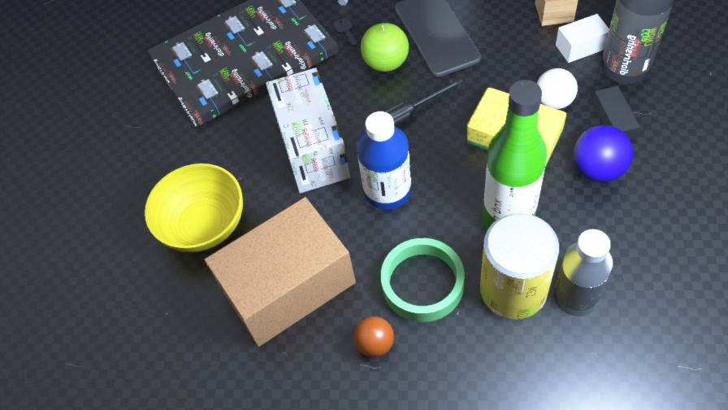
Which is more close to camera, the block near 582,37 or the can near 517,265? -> The can.
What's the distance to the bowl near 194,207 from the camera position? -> 95.3 centimetres.
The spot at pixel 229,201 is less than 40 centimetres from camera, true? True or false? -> False.
